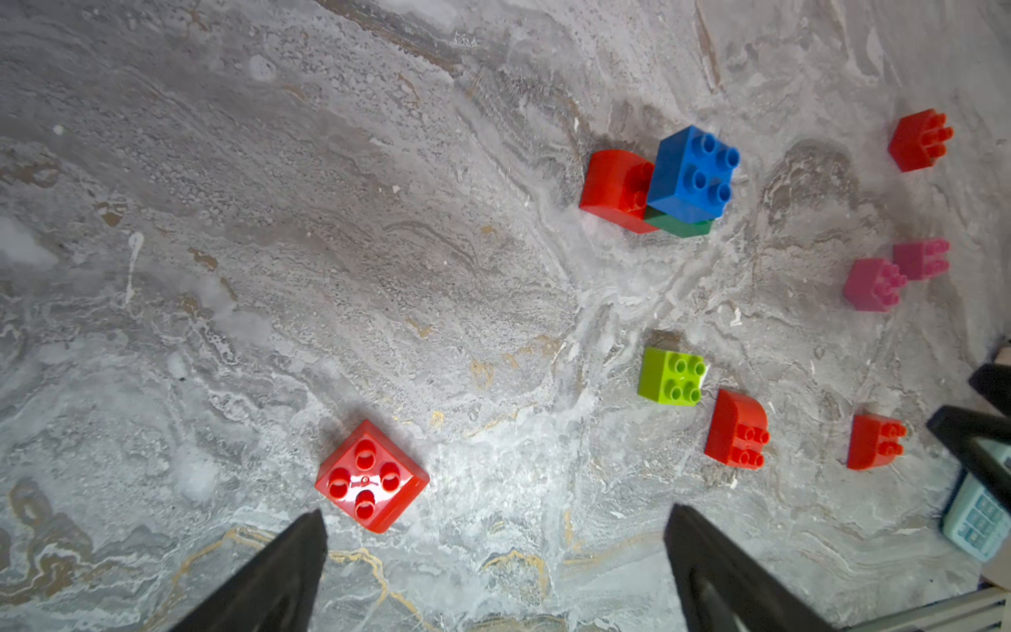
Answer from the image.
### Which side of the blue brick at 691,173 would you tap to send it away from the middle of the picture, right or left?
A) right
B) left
B

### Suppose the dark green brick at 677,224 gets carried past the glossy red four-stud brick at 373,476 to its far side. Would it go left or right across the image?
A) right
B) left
B

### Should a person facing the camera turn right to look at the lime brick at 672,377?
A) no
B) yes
A

